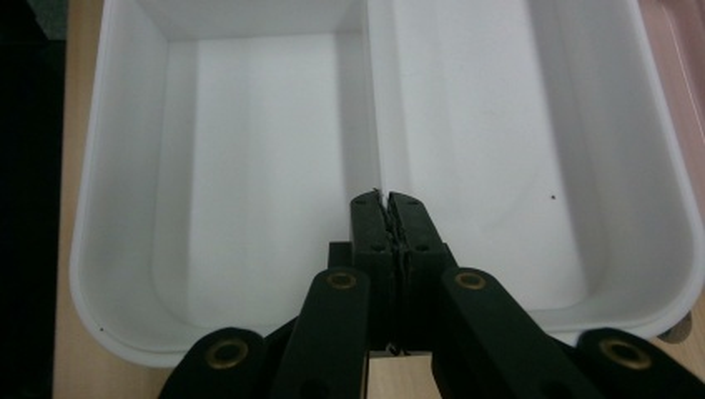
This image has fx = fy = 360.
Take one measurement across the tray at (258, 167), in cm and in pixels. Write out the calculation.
Actual size ≈ 26.8 cm
Opposite edges: (82, 183), (689, 183)
Apparent size = 689 - 82 = 607 px
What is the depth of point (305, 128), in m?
0.23
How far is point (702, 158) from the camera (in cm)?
27.1
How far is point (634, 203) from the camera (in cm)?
18.6
